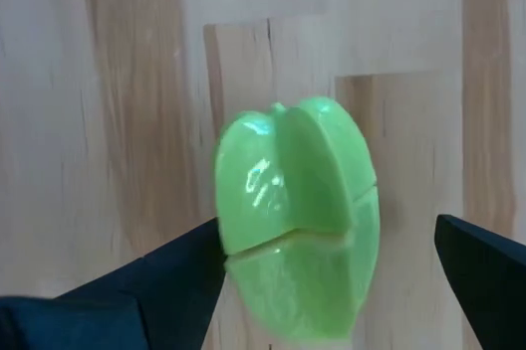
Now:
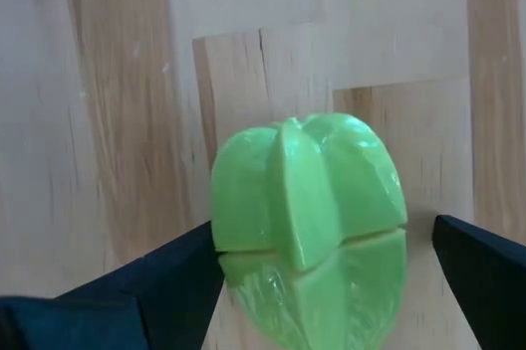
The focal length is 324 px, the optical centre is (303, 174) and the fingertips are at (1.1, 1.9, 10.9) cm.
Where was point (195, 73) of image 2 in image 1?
[206, 58]
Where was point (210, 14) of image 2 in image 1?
[221, 3]
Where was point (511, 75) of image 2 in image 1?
[500, 71]
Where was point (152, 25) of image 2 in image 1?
[165, 11]
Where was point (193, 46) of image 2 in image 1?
[204, 32]
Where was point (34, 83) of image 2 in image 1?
[48, 71]
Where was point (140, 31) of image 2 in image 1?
[153, 16]
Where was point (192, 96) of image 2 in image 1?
[202, 81]
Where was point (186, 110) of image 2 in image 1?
[196, 94]
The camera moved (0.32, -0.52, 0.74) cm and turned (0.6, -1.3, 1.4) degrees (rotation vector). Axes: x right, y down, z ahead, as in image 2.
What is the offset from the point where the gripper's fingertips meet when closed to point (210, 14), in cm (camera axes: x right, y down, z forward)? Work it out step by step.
Match in image 1: (221, 3)
Lens distortion: small
Without the rotation = (221, 3) rotated by (-0.6, 1.3, -1.4) degrees = (225, 10)
Parallax in x = 225 − 210 = 15 px
Pixels from centre = 225 − 303 = -78 px
Depth = (focal length × move right − pixels from centre × move ahead) ÷ parallax = (324 × 0.32 − (-78) × 0.74) ÷ 15 = (103.68 − (-57.72)) ÷ 15 = 161.4 ÷ 15 = 10.8 cm
Right of the camera = (x − centre x) × depth ÷ focal length = (210 − 303) × 10.8 ÷ 324 = -3.1 cm
Down from the camera = (y − centre y) × depth ÷ focal length = (14 − 174) × 10.8 ÷ 324 = -5.3 cm
From the fingertips = (right, down, depth) − fingertips = (-3.1, -5.3, 10.8) − (1.1, 1.9, 10.9) = (-4.2, -7.2, -0.1) cm
Between the fingers? no
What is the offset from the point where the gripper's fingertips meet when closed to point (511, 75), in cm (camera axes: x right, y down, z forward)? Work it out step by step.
Match in image 1: (500, 71)
Lens distortion: small
Without the rotation = (500, 71) rotated by (-0.6, 1.3, -1.4) degrees = (507, 68)
Parallax in y = 68 − 75 = -7 px, too small to triangulate
Estimated depth ≈ 10.1 cm
Right of the camera = (x − centre x) × depth ÷ focal length = (511 − 303) × 10.1 ÷ 324 = 6.5 cm
Down from the camera = (y − centre y) × depth ÷ focal length = (75 − 174) × 10.1 ÷ 324 = -3.1 cm
From the fingertips = (right, down, depth) − fingertips = (6.5, -3.1, 10.1) − (1.1, 1.9, 10.9) = (5.4, -5.0, -0.8) cm
Between the fingers? no
